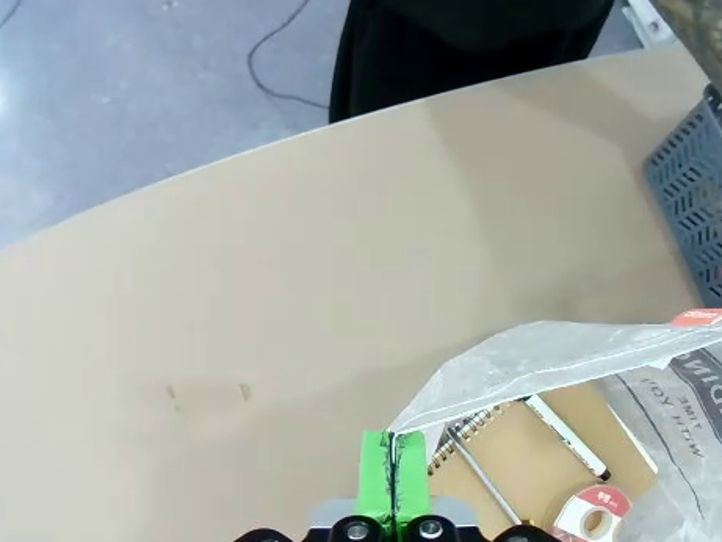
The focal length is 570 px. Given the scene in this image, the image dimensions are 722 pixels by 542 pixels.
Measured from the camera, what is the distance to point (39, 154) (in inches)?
56.63

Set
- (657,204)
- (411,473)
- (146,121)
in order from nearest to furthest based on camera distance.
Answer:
(411,473), (657,204), (146,121)

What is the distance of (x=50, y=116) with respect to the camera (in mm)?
1470

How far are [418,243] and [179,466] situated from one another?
0.812 ft

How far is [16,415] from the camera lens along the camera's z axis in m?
0.400

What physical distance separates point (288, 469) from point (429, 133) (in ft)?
0.903

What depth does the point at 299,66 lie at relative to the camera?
154.8cm

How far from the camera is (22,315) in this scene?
42.0 cm

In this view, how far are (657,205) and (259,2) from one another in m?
1.541

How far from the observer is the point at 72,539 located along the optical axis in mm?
378

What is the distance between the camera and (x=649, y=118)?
440mm

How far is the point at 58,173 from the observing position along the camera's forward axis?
142.5 cm

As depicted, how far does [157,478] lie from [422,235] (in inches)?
10.76

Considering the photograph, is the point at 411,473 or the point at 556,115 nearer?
the point at 411,473

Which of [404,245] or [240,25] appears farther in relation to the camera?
[240,25]

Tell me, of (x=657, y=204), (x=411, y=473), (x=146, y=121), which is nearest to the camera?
(x=411, y=473)

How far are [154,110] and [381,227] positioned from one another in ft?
4.211

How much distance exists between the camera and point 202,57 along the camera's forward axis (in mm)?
1540

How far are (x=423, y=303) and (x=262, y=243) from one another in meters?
0.133

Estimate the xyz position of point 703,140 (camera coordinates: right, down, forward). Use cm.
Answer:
(22.3, -8.9, 32.0)

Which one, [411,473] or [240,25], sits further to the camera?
[240,25]

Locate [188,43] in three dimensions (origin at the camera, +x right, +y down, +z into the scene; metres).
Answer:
(-0.517, -0.676, 1.551)

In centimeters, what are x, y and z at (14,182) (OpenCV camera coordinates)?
(-99.3, -26.2, 141.4)
